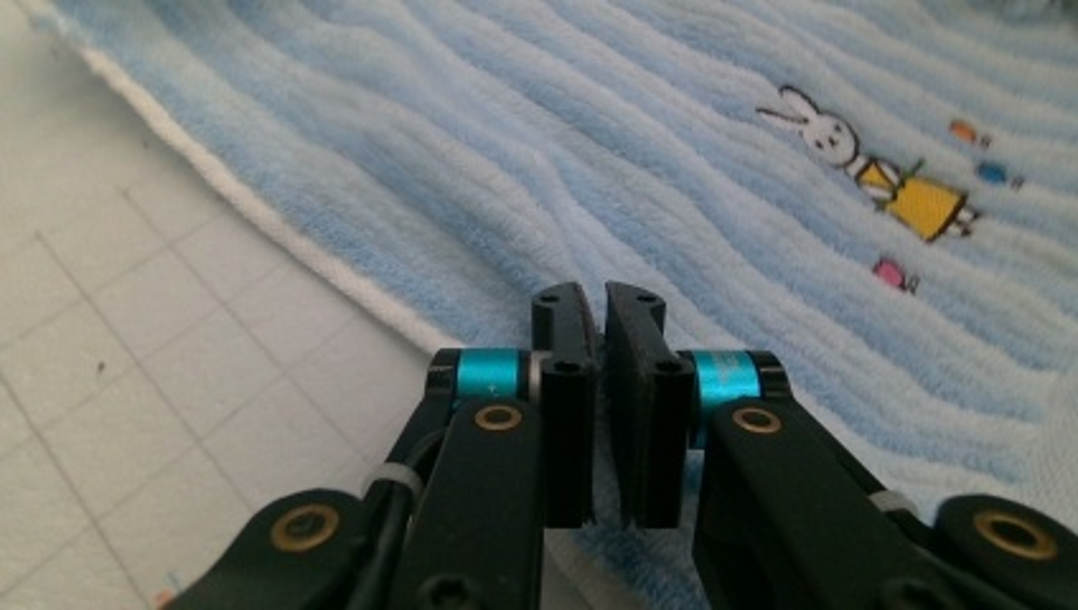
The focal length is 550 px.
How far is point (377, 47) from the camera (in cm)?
17.3
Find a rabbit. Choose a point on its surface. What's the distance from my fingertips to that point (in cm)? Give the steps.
Where the fingertips would meet: pixel (586, 341), depth ≈ 11.4 cm
Rabbit: pixel (926, 207), depth ≈ 14.4 cm
Ahead = object depth − fingertip depth = 14.4 − 11.4 = 3.0 cm
Right of the fingertips ≈ 9.2 cm
Down from the fingertips ≈ -3.3 cm
Straight-line distance = √(ahead² + right² + down²) = √(3.0² + 9.2² + (-3.3)²) = 10.2 cm
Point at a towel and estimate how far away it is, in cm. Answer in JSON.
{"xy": [791, 161], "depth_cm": 15.1}
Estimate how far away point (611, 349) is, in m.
0.093
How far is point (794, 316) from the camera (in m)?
0.125
